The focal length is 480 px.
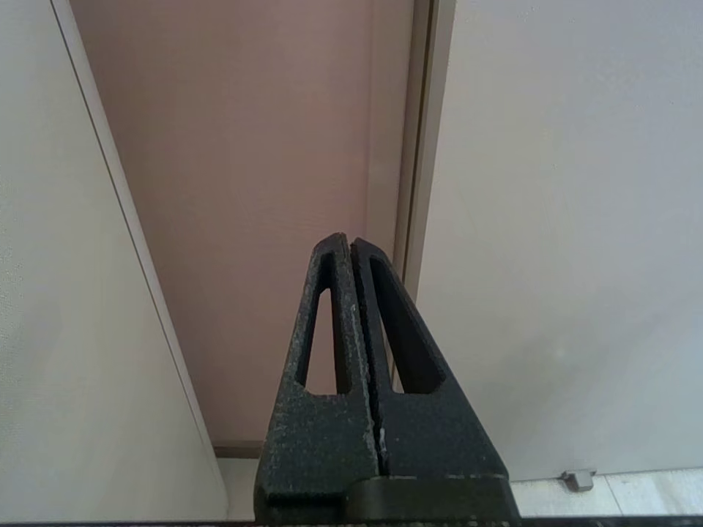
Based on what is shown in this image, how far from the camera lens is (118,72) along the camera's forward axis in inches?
21.64

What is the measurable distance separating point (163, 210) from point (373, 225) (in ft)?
0.977

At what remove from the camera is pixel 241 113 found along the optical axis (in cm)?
58.3

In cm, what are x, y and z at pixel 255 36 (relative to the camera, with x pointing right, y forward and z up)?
(-10.9, 53.3, 25.6)

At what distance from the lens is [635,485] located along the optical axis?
0.836 meters

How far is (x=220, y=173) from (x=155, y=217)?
0.125 metres

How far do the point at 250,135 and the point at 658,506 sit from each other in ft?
2.877

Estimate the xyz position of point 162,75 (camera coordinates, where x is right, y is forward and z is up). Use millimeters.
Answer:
(-226, 553, 225)

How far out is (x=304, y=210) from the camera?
665mm

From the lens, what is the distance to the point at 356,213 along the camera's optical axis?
0.673 meters

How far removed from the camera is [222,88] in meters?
0.566

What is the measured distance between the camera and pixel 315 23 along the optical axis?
1.735ft

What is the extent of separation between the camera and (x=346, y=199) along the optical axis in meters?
0.660

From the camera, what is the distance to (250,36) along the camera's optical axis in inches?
20.98

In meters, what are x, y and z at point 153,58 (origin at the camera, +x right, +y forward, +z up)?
(-0.233, 0.542, 0.242)
